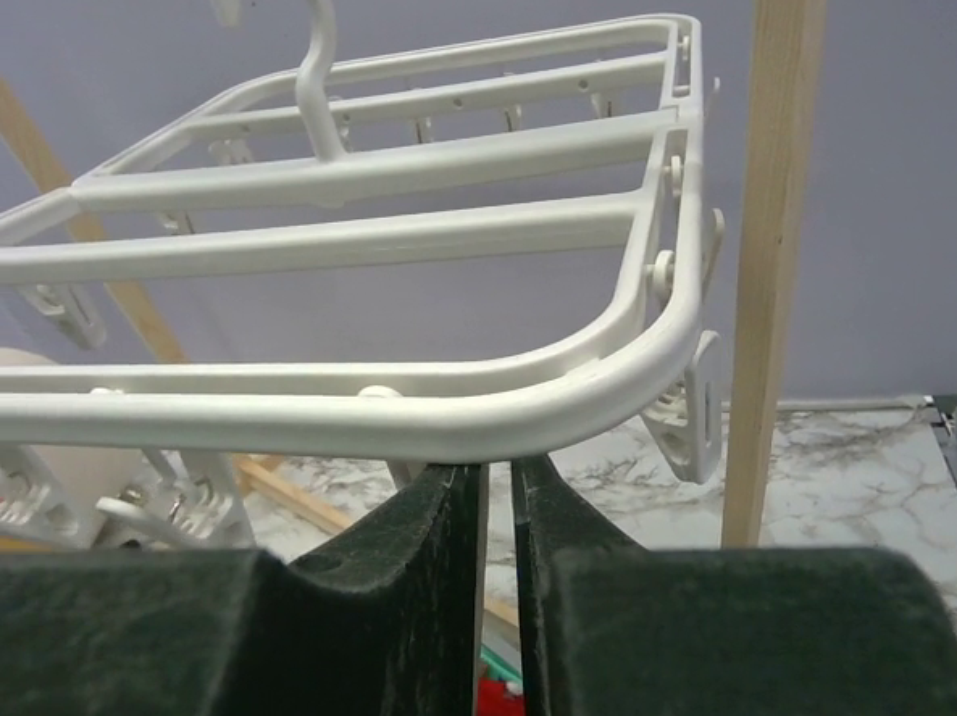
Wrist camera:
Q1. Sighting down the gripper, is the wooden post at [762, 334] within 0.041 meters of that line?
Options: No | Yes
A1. No

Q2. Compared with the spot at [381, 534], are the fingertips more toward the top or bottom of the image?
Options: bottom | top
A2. top

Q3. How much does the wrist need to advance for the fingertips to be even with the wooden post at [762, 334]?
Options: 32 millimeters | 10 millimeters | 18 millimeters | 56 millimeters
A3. 56 millimeters

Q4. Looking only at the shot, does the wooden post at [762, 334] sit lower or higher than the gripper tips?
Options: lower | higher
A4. higher

